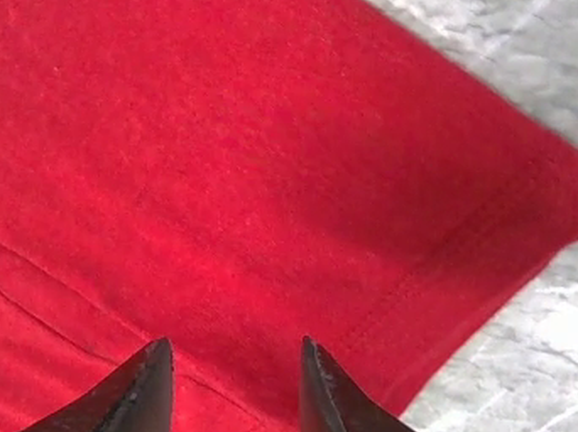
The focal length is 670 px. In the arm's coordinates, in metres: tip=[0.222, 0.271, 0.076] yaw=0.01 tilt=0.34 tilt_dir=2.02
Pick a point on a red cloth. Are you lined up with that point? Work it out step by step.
Red cloth: at (38, 125)
Spot straight below the gripper: (271, 228)
Gap right in the image ~ -0.069 m
Gap up in the image ~ 0.030 m
Image right, in the arm's axes = (cos(yaw), sin(yaw)) = (cos(0.01), sin(0.01)) = (1.000, 0.010)
Image up, in the arm's axes = (-sin(yaw), cos(yaw)) = (-0.010, 1.000)
Move = gap right * image right + gap up * image up = -0.069 * (1.000, 0.010) + 0.030 * (-0.010, 1.000) = (-0.069, 0.029) m
Target = tip + move = (0.222, 0.271) + (-0.069, 0.029) = (0.153, 0.300) m
Length of the move = sqrt((-0.069)**2 + 0.029**2) = 0.075 m
Lined up (within 0.02 m)? 0.075 >= 0.02, so no
